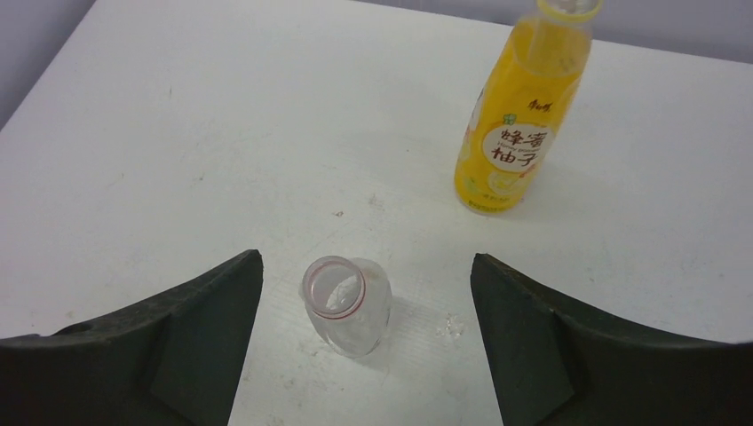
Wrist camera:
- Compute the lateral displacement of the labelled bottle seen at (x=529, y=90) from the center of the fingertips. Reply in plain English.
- Roughly 3.7 inches right.
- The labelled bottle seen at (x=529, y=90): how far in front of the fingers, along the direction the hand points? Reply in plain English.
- 4.6 inches or so.
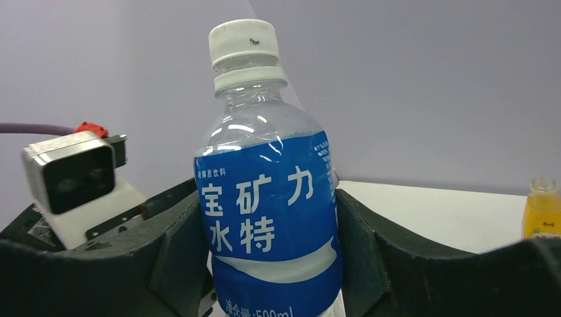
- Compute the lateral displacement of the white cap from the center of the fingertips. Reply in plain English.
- Roughly 0.5 inches left.
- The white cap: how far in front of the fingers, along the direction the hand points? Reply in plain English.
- 1.0 inches or so.
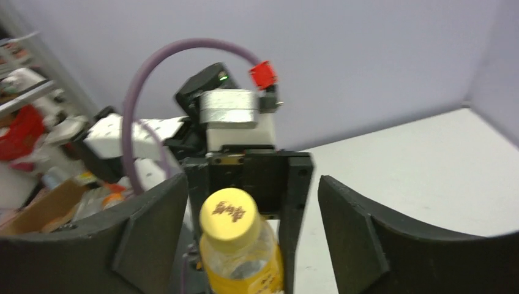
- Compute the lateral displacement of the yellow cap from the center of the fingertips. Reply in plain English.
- Roughly 0.4 inches left.
